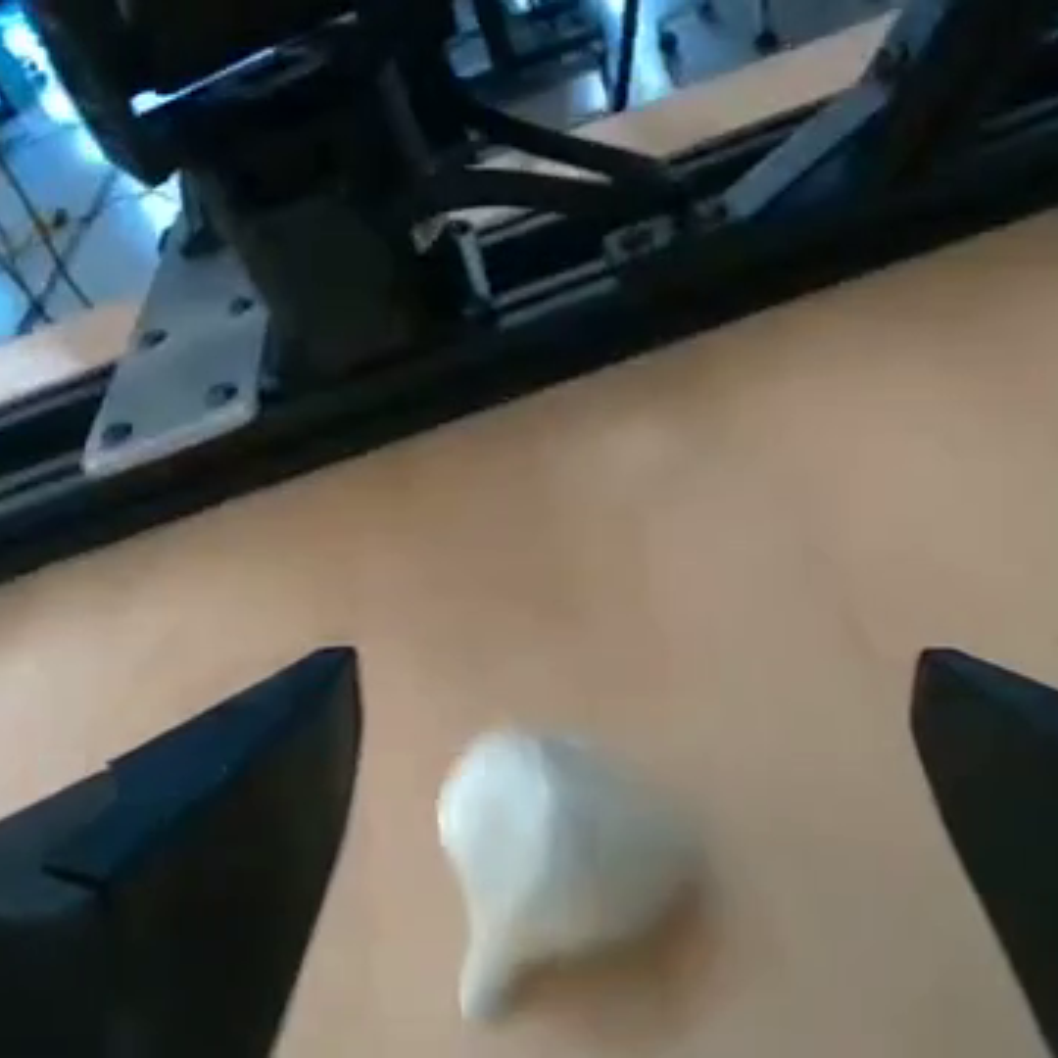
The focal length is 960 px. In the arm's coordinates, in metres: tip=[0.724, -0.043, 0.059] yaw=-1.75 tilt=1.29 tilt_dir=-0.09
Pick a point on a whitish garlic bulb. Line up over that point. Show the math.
Whitish garlic bulb: pixel (556, 853)
Where the gripper would land: (719, 882)
Offset right in the picture ≈ -0.019 m
Offset up in the picture ≈ -0.002 m
Picture right, in the arm's axes = (cos(yaw), sin(yaw)) = (cos(-1.75), sin(-1.75)) = (-0.178, -0.984)
Picture up, in the arm's axes = (-sin(yaw), cos(yaw)) = (0.984, -0.178)
Move = offset right × picture right + offset up × picture up = -0.019 × (-0.178, -0.984) + (-0.002) × (0.984, -0.178) = (0.001, 0.019) m
New position = tip + move = (0.724, -0.043) + (0.001, 0.019) = (0.725, -0.024) m
Length of the move = √(0.001² + 0.019²) = 0.019 m
Lined up already (within 0.02 m)? 0.019 < 0.02, so yes
